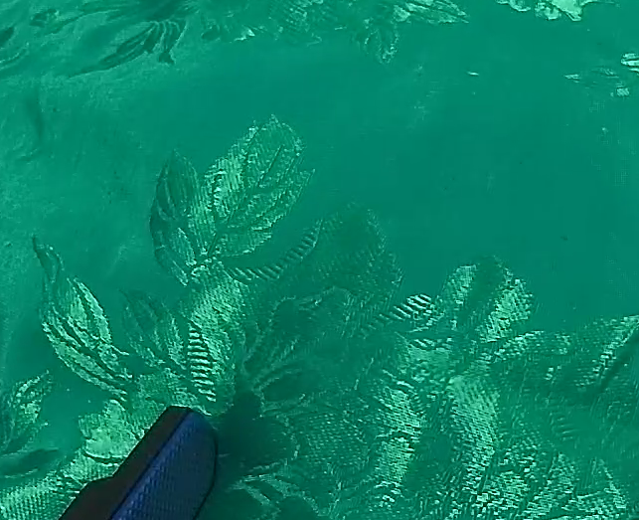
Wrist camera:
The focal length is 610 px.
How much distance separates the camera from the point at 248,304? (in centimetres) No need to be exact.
Roughly 12 centimetres

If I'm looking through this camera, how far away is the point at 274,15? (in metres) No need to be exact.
Roughly 0.17 metres

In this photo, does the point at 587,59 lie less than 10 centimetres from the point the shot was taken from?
Nope

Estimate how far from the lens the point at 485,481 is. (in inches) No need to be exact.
Roughly 3 inches

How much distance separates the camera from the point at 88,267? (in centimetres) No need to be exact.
Roughly 13 centimetres

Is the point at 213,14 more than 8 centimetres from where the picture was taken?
Yep

